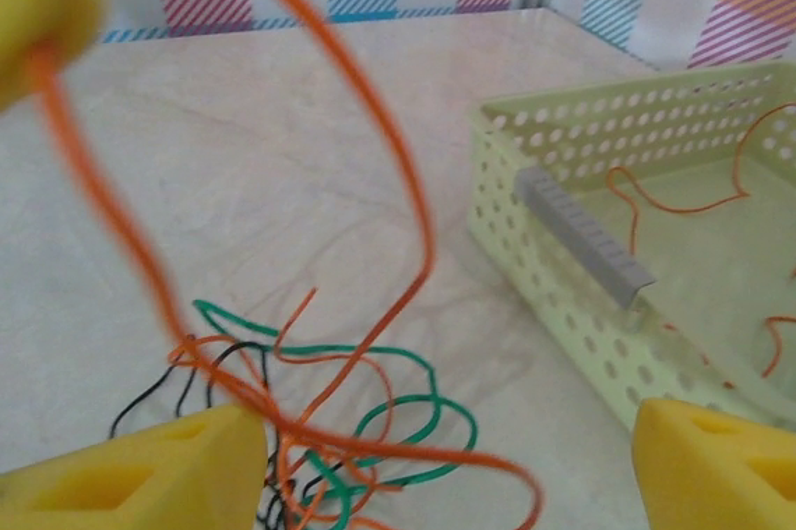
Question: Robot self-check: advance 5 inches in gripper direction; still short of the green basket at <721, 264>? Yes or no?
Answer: yes

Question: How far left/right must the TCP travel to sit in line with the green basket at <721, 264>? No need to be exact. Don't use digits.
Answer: right: seven inches

